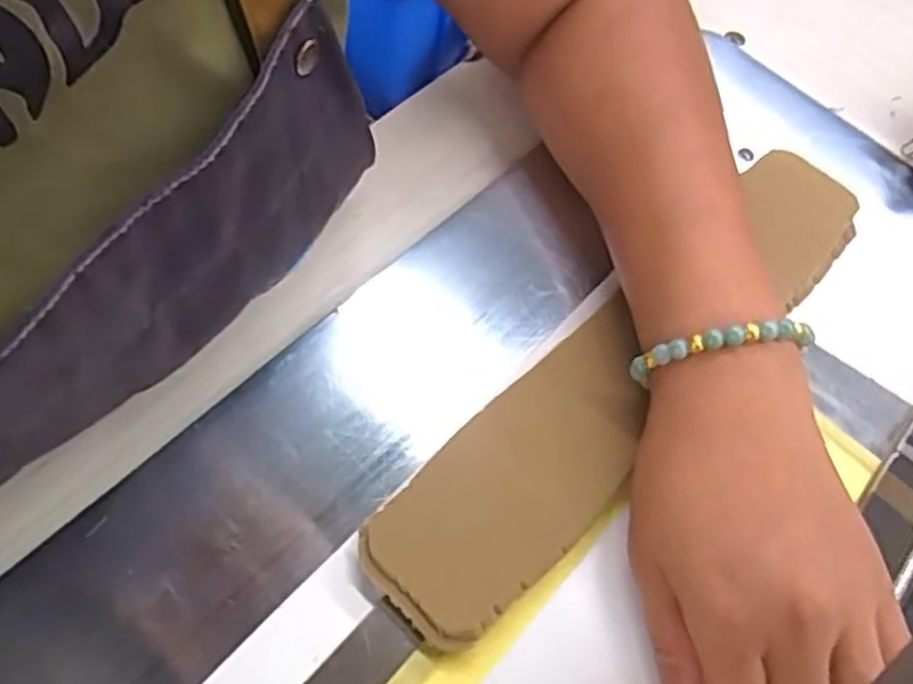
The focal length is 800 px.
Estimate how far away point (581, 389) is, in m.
0.337
